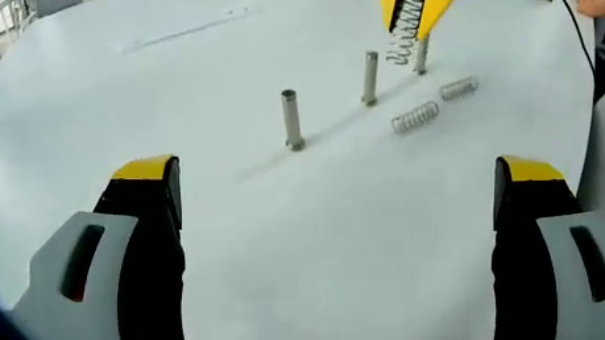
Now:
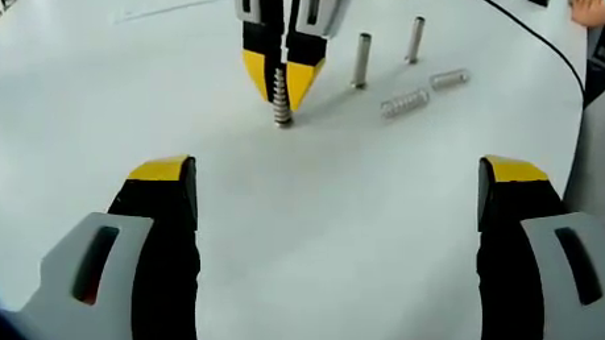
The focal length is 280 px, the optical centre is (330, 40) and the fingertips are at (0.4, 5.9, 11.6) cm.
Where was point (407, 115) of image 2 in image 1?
[417, 128]
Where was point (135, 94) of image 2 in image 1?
[149, 124]
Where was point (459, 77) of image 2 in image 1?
[468, 84]
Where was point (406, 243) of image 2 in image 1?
[420, 254]
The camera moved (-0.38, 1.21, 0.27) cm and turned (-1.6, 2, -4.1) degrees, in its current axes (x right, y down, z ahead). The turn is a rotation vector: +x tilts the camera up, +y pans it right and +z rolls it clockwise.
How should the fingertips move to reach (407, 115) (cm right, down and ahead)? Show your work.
Same point in image 1: (417, 128)
Lens distortion: small
Without the rotation = (417, 128) rotated by (1.6, -2, 4.1) degrees = (400, 124)
Shift in y = 124 - 115 = 9 px, too small to triangulate
Depth ≈ 25.1 cm
Right of the camera ≈ 7.3 cm
Down from the camera ≈ 7.1 cm
Offset = (right, down, depth) - fingertips = (7.3, 7.1, 25.1) - (0.4, 5.9, 11.6) = (6.9, 1.2, 13.5) cm
If I closed now, would that point be between the fingertips? no
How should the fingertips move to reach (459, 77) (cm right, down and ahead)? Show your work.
Same point in image 1: (468, 84)
Lens distortion: too large to triangulate
Depth ≈ 29.6 cm
Right of the camera ≈ 14.9 cm
Down from the camera ≈ 4.2 cm
Offset = (right, down, depth) - fingertips = (14.9, 4.2, 29.6) - (0.4, 5.9, 11.6) = (14.5, -1.7, 18.0) cm
If I closed now, would that point be between the fingertips? no
